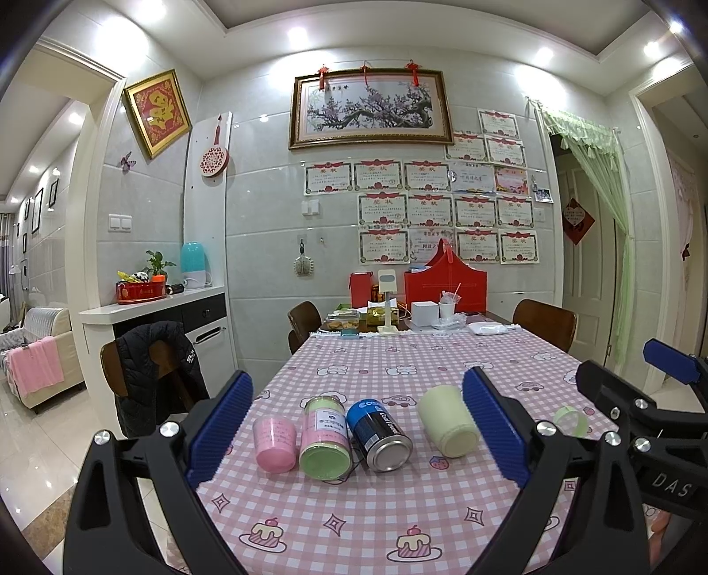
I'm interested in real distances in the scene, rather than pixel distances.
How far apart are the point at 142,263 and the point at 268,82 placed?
1429mm

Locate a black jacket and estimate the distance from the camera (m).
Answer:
[139,372], 0.681 m

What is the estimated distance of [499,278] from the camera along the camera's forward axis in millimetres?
1449

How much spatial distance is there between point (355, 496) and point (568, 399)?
462mm

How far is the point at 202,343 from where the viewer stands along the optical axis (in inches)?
51.45

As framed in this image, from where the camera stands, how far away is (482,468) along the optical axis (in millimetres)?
294

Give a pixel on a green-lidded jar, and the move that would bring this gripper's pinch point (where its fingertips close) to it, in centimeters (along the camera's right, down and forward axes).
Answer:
[325, 438], offset (-3.9, 14.3, 17.7)

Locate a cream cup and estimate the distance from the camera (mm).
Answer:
(447, 420), 334 mm

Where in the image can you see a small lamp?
(389, 301)

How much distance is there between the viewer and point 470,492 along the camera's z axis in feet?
0.831

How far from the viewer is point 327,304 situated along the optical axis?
1.546 metres

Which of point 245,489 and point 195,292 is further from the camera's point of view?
point 195,292

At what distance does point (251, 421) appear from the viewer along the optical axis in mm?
435

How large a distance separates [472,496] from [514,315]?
3.785 feet

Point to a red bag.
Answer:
(445, 283)

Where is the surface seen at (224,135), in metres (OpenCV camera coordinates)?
(-0.874, -1.061, 1.422)

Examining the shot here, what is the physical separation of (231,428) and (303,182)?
5.157ft

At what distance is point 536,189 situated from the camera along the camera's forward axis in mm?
1348

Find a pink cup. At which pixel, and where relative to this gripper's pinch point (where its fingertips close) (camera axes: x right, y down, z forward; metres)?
(274,443), offset (-0.108, 0.159, 0.179)

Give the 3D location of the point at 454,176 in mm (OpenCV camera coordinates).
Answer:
(562, -685, 1392)

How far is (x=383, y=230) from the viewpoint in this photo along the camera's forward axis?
1.469 metres

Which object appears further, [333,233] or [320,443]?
[333,233]

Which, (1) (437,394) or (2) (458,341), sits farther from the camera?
(2) (458,341)
